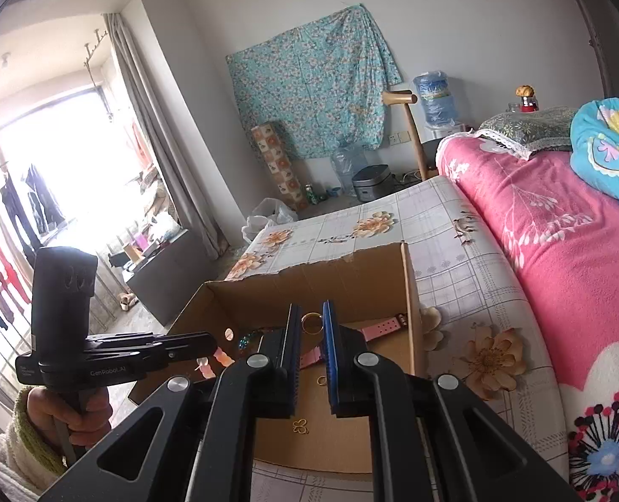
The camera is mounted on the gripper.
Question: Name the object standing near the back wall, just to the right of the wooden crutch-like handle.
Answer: A large blue water bottle

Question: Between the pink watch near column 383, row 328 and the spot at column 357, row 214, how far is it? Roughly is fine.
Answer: 39 cm.

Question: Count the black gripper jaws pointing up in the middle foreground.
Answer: Two

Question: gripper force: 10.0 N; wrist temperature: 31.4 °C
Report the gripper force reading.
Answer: The gripper force is 10.0 N.

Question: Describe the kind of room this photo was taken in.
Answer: A bedroom

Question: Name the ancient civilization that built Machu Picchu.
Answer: The Inca

